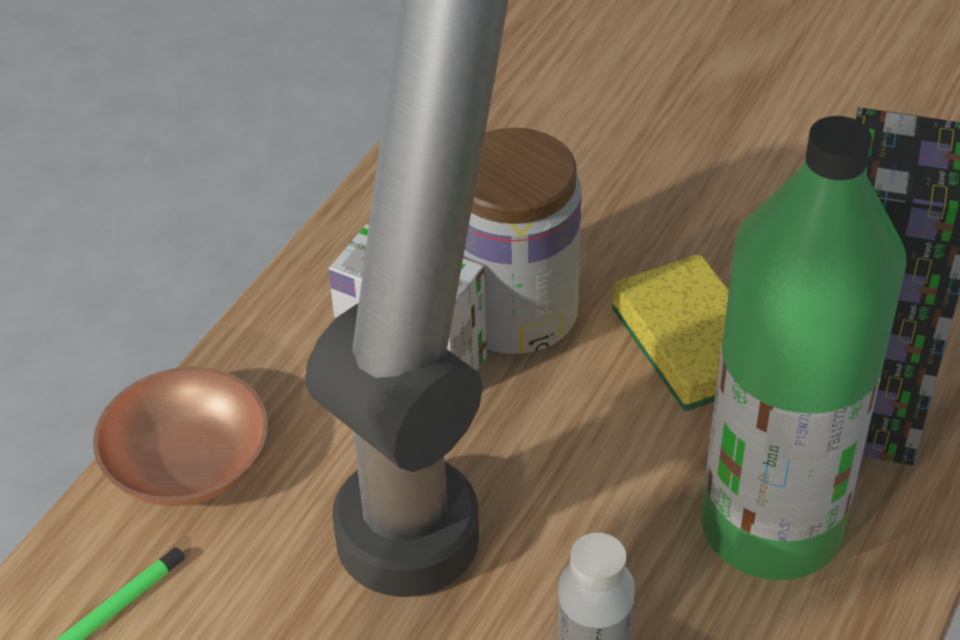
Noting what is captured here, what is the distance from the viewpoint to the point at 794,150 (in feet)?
4.147

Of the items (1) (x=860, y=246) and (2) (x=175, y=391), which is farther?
(2) (x=175, y=391)

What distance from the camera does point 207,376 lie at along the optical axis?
1081mm

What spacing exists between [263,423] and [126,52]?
1.891 meters

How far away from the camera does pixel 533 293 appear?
3.533 feet

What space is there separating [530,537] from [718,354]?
0.181m

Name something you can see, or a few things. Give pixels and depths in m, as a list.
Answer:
- bowl (180, 435): 1.076 m

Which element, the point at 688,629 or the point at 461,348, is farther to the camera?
the point at 461,348

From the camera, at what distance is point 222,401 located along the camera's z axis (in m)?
1.082

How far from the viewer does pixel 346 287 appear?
3.493 feet

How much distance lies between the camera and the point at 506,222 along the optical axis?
3.393 ft

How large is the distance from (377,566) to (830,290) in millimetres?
320

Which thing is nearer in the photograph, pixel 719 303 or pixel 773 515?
pixel 773 515

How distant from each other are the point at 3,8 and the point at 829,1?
1905 mm

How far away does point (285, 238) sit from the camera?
2479 millimetres

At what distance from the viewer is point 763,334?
0.853 meters

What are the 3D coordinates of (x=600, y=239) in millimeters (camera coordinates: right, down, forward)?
(88, -59, 1201)

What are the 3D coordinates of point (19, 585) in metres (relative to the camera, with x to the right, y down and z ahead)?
(-0.280, 0.161, 1.002)
